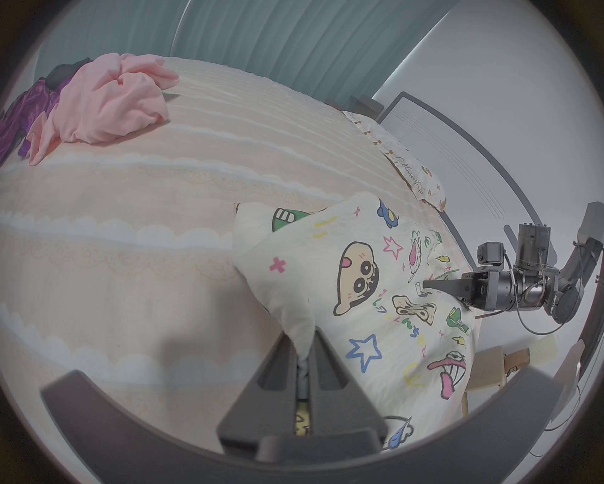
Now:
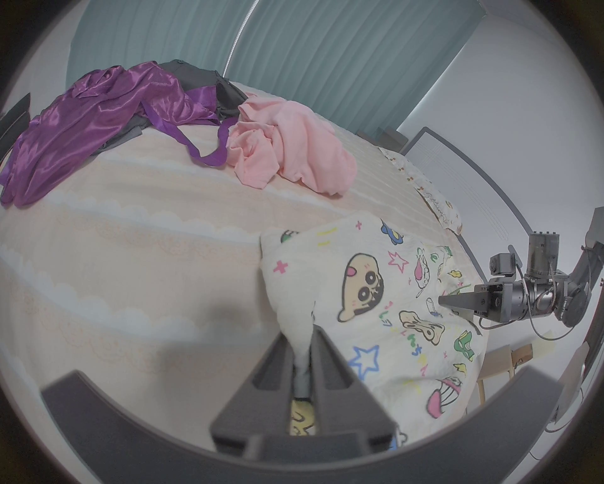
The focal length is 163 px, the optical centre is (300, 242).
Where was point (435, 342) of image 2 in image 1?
moved
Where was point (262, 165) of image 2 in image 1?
out of view
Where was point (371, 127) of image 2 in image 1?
[342, 96]
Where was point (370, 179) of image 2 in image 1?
[268, 119]
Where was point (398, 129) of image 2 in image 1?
[374, 97]
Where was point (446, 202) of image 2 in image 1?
[423, 167]
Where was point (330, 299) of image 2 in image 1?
moved
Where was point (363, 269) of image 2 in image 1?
moved
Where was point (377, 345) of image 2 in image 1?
moved
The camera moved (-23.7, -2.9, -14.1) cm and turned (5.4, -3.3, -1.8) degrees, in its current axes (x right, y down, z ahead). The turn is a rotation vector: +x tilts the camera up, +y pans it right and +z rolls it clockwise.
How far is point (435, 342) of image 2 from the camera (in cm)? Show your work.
Same point in image 1: it moved, so can't triangulate
Estimated depth ≈ 9.8 cm
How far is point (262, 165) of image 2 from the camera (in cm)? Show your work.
Same point in image 1: out of view, so can't triangulate
Estimated depth ≈ 18.2 cm
